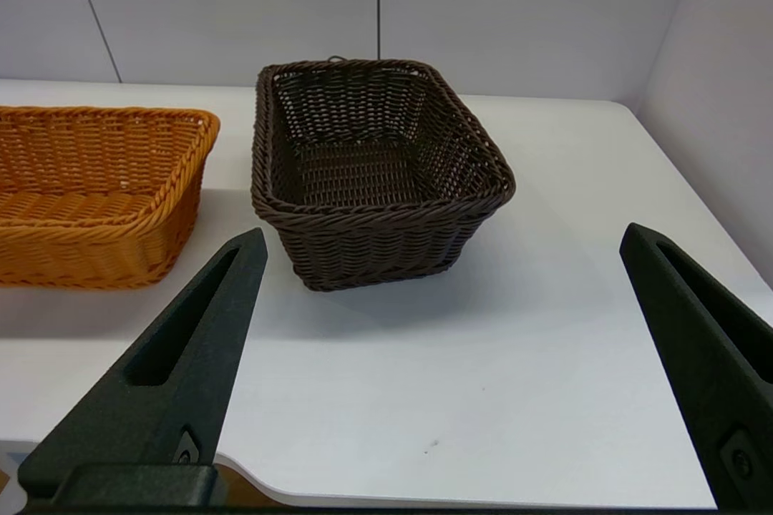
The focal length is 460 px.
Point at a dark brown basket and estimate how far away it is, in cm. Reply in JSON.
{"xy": [378, 167], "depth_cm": 53.7}
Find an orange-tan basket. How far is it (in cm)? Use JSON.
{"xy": [62, 189], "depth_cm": 47.4}
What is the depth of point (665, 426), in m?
0.30
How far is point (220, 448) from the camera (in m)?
0.28
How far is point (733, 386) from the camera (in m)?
0.08
